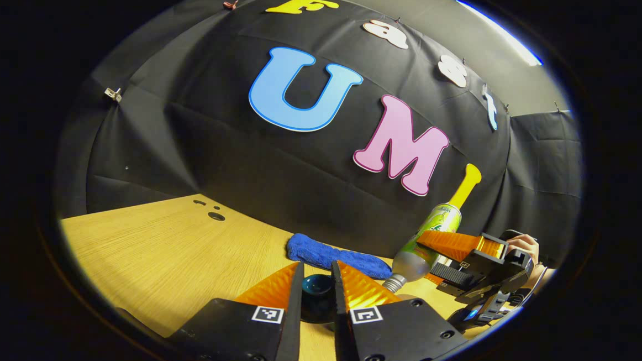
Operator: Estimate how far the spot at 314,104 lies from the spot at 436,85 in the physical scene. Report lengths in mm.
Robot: 620 millimetres
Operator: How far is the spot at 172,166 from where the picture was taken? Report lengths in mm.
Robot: 507 millimetres
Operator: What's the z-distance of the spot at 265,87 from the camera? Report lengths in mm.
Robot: 498 millimetres
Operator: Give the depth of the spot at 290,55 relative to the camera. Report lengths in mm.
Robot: 484 millimetres
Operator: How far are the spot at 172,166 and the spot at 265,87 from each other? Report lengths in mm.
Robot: 484 millimetres
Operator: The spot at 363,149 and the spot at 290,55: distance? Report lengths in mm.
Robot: 482 millimetres
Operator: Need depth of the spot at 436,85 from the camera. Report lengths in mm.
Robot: 600 millimetres
